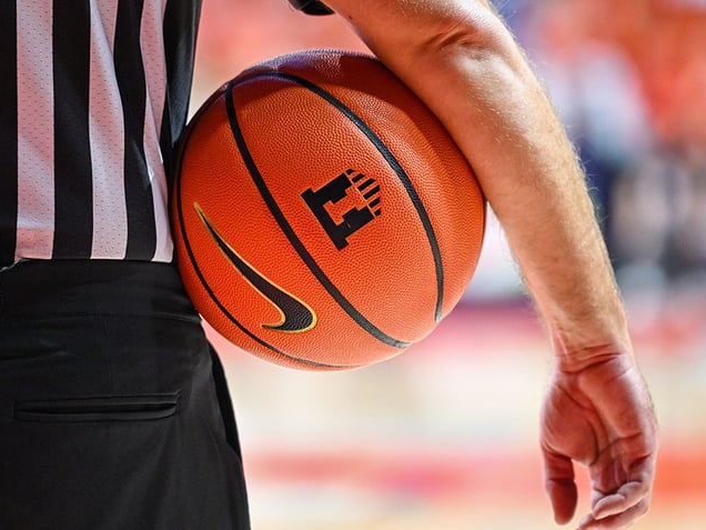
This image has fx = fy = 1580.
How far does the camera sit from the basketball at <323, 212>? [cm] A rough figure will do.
roughly 122 cm
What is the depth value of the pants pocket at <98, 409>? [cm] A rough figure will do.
roughly 112 cm
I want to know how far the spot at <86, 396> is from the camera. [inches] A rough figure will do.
roughly 44 in
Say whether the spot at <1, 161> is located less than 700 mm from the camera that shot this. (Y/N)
N
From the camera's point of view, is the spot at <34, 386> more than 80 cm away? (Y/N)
Y
